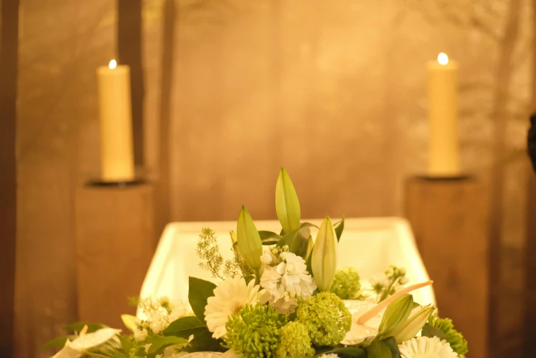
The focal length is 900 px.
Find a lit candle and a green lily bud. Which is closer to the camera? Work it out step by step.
Lit candle: pixel (443, 117), depth ≈ 276.6 cm
Green lily bud: pixel (324, 256), depth ≈ 125.6 cm
Compare the depths: 125.6 < 276.6
Closer: green lily bud
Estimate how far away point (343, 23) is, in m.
3.287
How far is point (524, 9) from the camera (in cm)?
327.2
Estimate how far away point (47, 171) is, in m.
3.309
